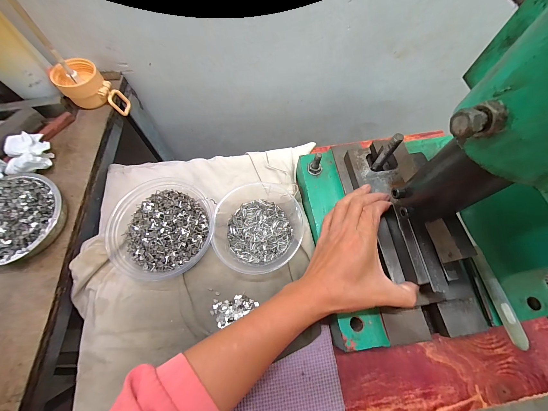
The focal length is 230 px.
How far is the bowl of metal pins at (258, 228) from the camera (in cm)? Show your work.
Opposite edges: (213, 228), (304, 228)
True size ≈ 13.1 cm
Size in pixels = 304 − 213 = 91 px
Distance = focal length × true size ÷ size in pixels = 230 × 13.1 ÷ 91 = 33.1 cm
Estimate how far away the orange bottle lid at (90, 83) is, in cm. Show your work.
Opposite edges: (67, 58), (125, 116)
True size ≈ 13.5 cm
Size in pixels = √((125 − 67)² + (116 − 58)²) = 82 px
Distance = focal length × true size ÷ size in pixels = 230 × 13.5 ÷ 82 = 37.9 cm
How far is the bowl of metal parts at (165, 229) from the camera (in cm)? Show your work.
Opposite edges: (104, 229), (212, 229)
True size ≈ 15.1 cm
Size in pixels = 212 − 104 = 108 px
Distance = focal length × true size ÷ size in pixels = 230 × 15.1 ÷ 108 = 32.2 cm
